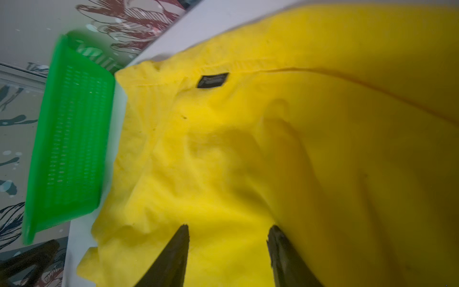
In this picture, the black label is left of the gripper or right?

Left

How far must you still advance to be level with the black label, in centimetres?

About 9.5 centimeters

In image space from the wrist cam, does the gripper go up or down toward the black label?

Up

